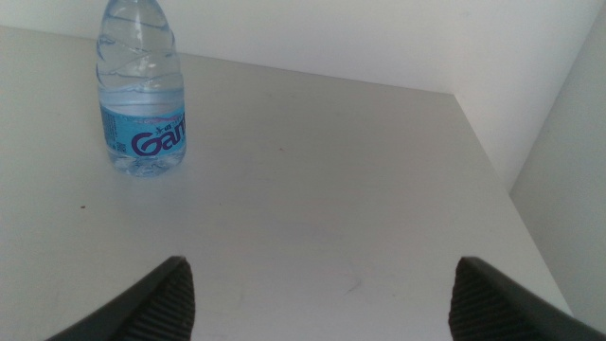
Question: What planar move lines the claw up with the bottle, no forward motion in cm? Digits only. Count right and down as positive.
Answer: [-13, -3]

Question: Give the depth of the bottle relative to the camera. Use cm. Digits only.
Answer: 32

